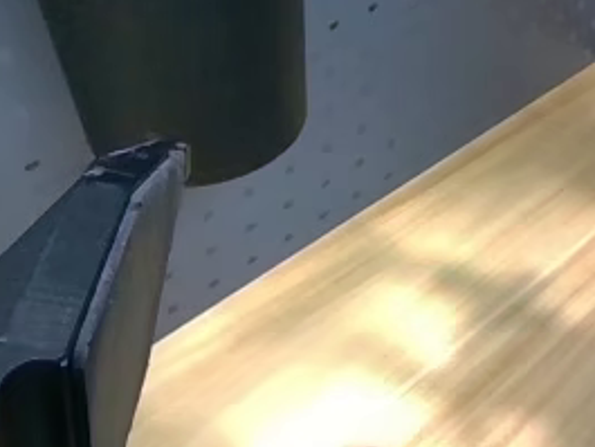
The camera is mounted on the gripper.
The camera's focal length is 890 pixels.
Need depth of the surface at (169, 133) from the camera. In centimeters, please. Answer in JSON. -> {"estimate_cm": 22.0}
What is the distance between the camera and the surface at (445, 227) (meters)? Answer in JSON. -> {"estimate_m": 0.496}
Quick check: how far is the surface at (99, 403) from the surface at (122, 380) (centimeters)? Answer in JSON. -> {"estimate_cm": 1.0}
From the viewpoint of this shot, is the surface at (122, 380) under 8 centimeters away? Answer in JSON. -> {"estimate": false}
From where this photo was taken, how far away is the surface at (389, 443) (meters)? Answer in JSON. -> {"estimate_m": 0.406}
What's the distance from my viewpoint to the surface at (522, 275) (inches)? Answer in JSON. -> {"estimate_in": 18.4}
